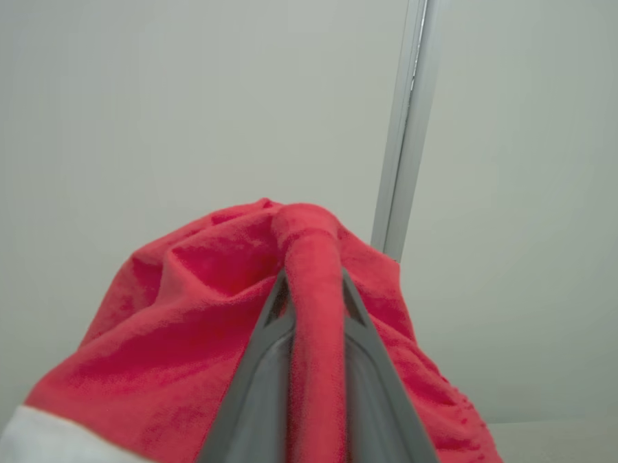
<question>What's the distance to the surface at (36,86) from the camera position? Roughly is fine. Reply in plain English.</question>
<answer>The distance between the camera and the surface at (36,86) comes out to 20in.</answer>
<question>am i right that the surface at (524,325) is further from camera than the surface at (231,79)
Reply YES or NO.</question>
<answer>YES</answer>
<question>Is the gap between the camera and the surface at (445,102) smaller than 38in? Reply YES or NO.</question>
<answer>YES</answer>
